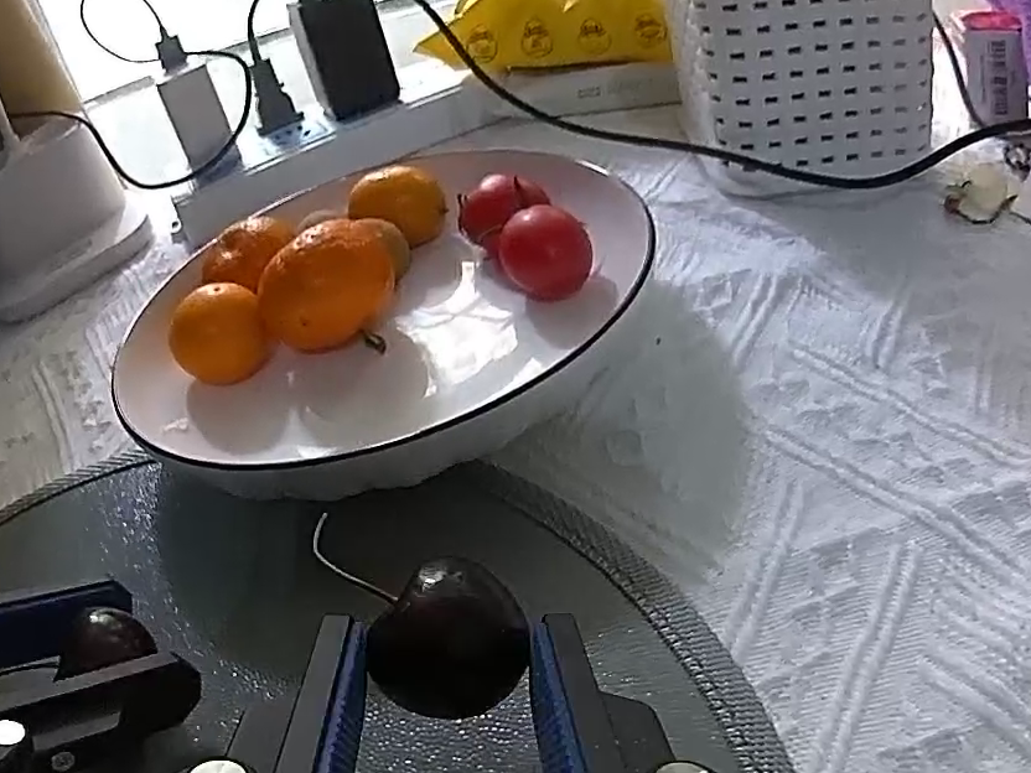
The camera depth at the orange located at (217, 338) is 0.234 m.
Width-wise, the red fruit located at (540, 249) comes in at 0.030 m.
As far as I can tell, the white plate located at (478, 361) is 0.225 m from the camera.
